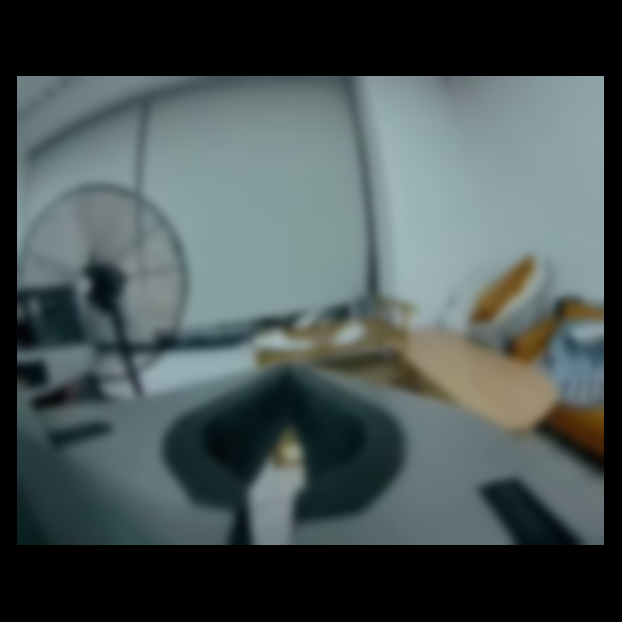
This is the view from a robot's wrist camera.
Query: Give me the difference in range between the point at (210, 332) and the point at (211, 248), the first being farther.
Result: approximately 0.40 metres
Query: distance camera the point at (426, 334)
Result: approximately 1.29 metres
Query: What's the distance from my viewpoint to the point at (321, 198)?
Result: approximately 1.25 metres
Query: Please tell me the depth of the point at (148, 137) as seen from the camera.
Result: approximately 0.82 metres
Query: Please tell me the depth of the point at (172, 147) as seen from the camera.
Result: approximately 0.90 metres
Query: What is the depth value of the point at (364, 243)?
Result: approximately 1.43 metres
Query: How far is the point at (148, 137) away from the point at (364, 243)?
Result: approximately 1.85 metres
